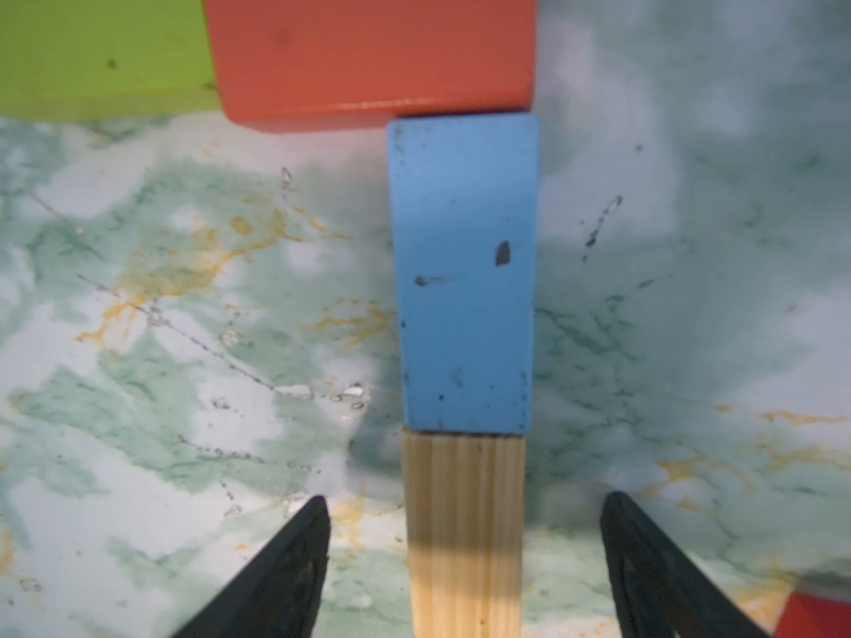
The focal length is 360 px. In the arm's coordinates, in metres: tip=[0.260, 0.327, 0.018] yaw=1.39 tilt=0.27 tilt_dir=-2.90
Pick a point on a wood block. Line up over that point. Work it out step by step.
Wood block: at (461, 470)
Spot straight below the gripper: (460, 515)
Error right in the picture ≈ 0.002 m
Error up in the picture ≈ 0.019 m
Picture right, in the arm's axes = (cos(yaw), sin(yaw)) = (cos(1.39), sin(1.39)) = (0.180, 0.984)
Picture up, in the arm's axes = (-sin(yaw), cos(yaw)) = (-0.984, 0.180)
Move = error right · picture right + error up · picture up = 0.002 · (0.180, 0.984) + 0.019 · (-0.984, 0.180) = (-0.018, 0.005) m
Target = tip + move = (0.260, 0.327) + (-0.018, 0.005) = (0.242, 0.332) m
Length of the move = √((-0.018)² + 0.005²) = 0.019 m
Lined up to begin with (within 0.02 m)? 0.019 < 0.02, so yes
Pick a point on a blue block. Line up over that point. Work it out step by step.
Blue block: at (461, 160)
Spot straight below the gripper: (460, 515)
Error right in the picture ≈ 0.001 m
Error up in the picture ≈ 0.082 m
Picture right, in the arm's axes = (cos(yaw), sin(yaw)) = (cos(1.39), sin(1.39)) = (0.180, 0.984)
Picture up, in the arm's axes = (-sin(yaw), cos(yaw)) = (-0.984, 0.180)
Move = error right · picture right + error up · picture up = 0.001 · (0.180, 0.984) + 0.082 · (-0.984, 0.180) = (-0.081, 0.016) m
Target = tip + move = (0.260, 0.327) + (-0.081, 0.016) = (0.179, 0.343) m
Length of the move = √((-0.081)² + 0.016²) = 0.083 m
Lined up to begin with (within 0.02 m)? 0.083 ≥ 0.02, so no
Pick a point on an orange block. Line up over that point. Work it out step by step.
Orange block: at (316, 63)
Spot straight below the gripper: (460, 515)
Error right in the picture ≈ -0.026 m
Error up in the picture ≈ 0.098 m
Picture right, in the arm's axes = (cos(yaw), sin(yaw)) = (cos(1.39), sin(1.39)) = (0.180, 0.984)
Picture up, in the arm's axes = (-sin(yaw), cos(yaw)) = (-0.984, 0.180)
Move = error right · picture right + error up · picture up = -0.026 · (0.180, 0.984) + 0.098 · (-0.984, 0.180) = (-0.101, -0.008) m
Target = tip + move = (0.260, 0.327) + (-0.101, -0.008) = (0.159, 0.319) m
Length of the move = √((-0.101)² + (-0.008)²) = 0.101 m
Lined up to begin with (within 0.02 m)? 0.101 ≥ 0.02, so no
